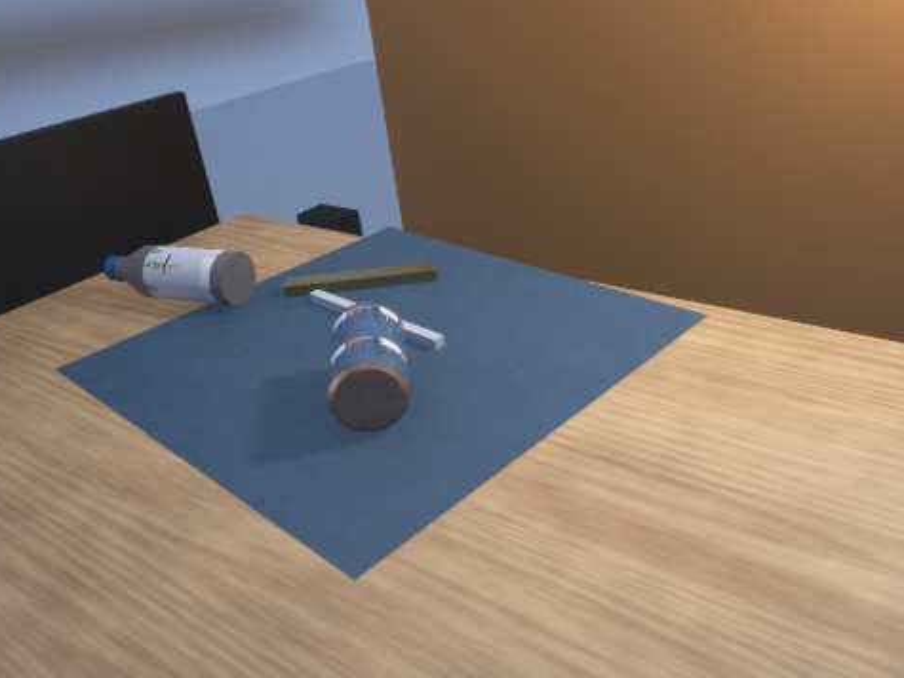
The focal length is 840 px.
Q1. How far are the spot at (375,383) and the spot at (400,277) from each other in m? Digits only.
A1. 0.296

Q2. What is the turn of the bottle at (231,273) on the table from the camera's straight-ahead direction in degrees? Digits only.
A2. 62

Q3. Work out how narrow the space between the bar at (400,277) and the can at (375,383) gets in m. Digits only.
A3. 0.171

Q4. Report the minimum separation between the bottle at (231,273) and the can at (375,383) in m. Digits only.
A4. 0.205

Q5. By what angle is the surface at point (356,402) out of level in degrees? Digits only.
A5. 90

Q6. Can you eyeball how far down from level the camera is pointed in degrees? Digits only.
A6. 28

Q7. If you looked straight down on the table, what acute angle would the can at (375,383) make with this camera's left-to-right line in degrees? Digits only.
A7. 85

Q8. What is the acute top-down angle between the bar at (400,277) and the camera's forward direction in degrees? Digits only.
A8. 87

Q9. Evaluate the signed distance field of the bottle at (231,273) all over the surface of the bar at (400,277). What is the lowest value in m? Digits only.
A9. 0.034

